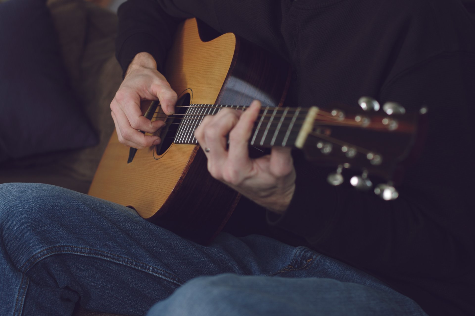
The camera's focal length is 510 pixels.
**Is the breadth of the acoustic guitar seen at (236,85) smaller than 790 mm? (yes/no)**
yes

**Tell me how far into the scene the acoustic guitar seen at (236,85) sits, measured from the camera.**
About 44 in.

